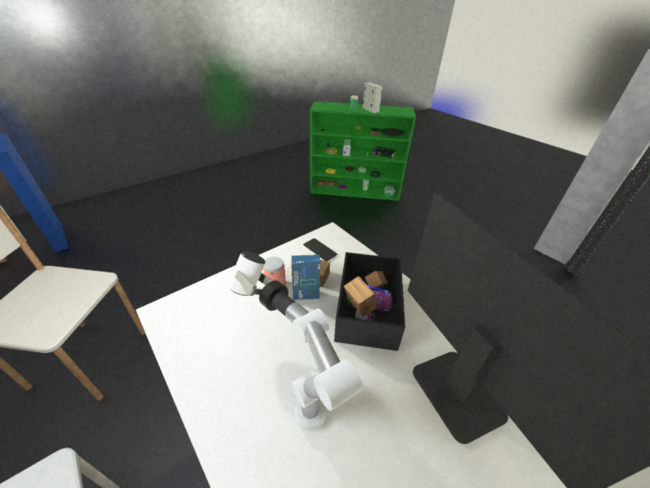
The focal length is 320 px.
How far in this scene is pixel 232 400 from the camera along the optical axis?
2.789 ft

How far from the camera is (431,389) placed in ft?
2.877

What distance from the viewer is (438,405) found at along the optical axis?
0.845m

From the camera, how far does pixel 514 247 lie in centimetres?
256.1

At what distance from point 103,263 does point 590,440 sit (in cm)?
270.1

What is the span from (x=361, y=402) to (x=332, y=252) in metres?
0.611

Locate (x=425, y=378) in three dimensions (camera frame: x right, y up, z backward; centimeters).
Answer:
(28.6, -38.3, -90.2)

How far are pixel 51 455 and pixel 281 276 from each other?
2.888ft

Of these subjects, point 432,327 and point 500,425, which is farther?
point 432,327

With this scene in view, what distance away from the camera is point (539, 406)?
0.627 meters

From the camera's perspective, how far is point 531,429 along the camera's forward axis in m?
0.659

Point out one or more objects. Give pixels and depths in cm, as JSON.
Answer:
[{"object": "phone", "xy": [320, 249], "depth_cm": 133.5}, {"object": "block", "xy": [361, 296], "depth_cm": 96.0}, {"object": "box", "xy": [305, 276], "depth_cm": 105.9}]

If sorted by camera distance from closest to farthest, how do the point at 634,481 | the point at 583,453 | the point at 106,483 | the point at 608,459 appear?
the point at 608,459
the point at 583,453
the point at 634,481
the point at 106,483

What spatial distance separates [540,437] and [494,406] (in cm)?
20.9

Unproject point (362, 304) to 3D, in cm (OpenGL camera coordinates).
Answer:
(11.4, -18.3, -95.9)

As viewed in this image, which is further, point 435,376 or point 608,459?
point 435,376

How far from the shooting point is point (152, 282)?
2.159m

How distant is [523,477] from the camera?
73.3 cm
